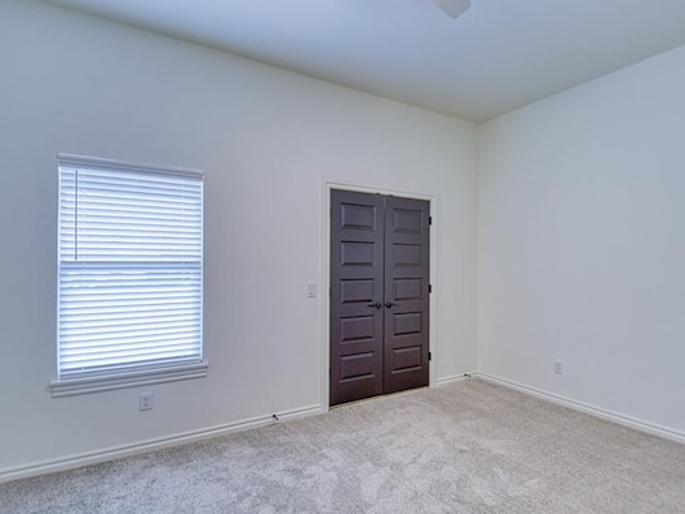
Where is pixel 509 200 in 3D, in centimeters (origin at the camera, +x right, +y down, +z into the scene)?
(189, -64, 434)

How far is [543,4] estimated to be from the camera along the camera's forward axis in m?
2.48

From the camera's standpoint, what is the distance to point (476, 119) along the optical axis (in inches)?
180

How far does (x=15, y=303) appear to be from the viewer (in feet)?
8.66

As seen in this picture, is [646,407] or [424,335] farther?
[424,335]

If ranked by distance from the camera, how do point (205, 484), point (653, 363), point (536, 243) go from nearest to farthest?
point (205, 484), point (653, 363), point (536, 243)

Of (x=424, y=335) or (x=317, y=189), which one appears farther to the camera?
(x=424, y=335)

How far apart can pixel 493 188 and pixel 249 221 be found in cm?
286

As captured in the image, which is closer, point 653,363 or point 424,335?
point 653,363

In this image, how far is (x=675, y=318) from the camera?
294cm

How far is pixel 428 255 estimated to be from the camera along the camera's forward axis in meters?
4.37

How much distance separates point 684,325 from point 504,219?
1.94 m

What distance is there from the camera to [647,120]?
311cm

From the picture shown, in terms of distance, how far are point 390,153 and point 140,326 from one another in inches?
109

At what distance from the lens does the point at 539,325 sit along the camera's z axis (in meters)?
3.99

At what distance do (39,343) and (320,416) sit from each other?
7.01 feet

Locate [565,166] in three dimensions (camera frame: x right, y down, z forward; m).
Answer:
(2.21, -0.90, 3.76)

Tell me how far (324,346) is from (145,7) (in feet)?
9.58

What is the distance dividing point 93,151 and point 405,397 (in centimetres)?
340

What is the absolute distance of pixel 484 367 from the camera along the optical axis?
182 inches

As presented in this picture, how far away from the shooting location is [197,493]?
2430 millimetres

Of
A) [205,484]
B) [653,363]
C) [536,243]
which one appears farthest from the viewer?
[536,243]

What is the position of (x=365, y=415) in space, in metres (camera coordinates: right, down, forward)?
(0.22, 1.41, 3.54)
